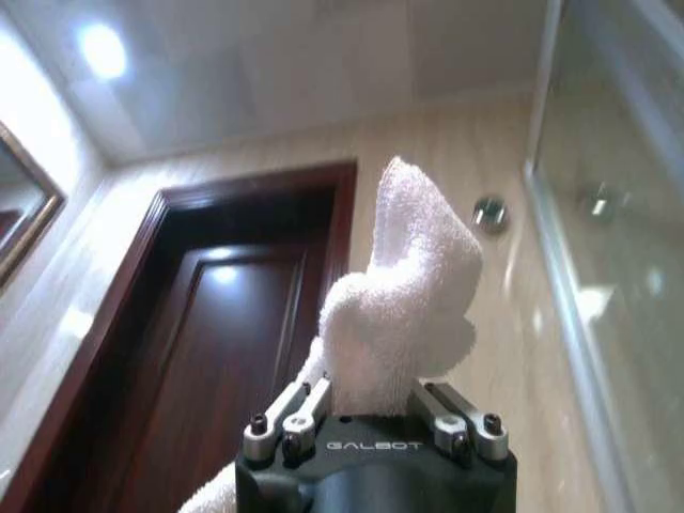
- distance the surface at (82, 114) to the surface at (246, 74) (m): 0.83
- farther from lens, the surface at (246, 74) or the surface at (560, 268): surface at (246, 74)
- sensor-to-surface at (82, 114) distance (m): 1.55
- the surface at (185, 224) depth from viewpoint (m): 1.36
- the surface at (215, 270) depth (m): 1.28
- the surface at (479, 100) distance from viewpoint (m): 1.23
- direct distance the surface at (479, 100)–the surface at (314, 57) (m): 0.60
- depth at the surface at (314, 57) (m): 1.25
